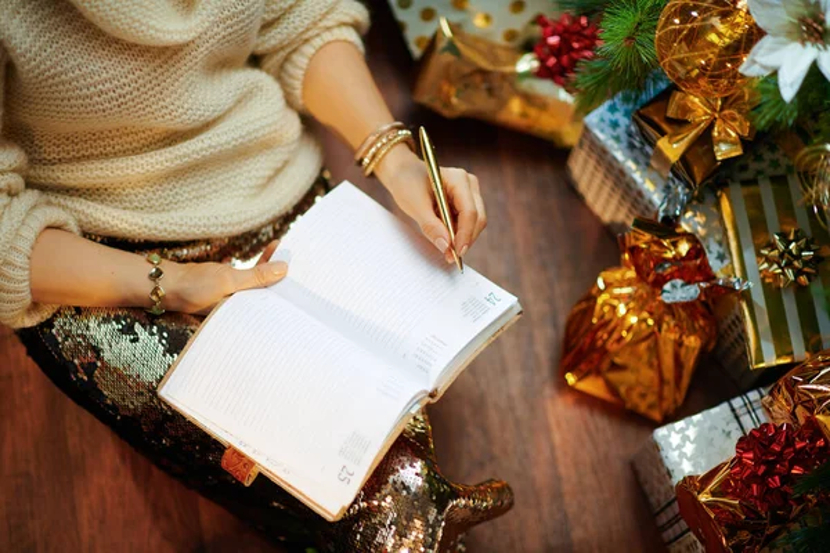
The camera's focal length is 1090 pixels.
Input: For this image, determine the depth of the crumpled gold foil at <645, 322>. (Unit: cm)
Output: 124.3
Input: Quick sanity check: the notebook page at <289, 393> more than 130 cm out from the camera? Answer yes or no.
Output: no
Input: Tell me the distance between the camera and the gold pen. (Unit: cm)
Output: 102.4
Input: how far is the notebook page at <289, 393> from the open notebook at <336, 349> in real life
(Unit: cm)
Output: 5.7
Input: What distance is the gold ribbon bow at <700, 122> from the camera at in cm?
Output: 114.6
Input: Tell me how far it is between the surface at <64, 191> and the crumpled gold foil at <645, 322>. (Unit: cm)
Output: 64.7
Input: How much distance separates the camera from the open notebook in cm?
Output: 96.5
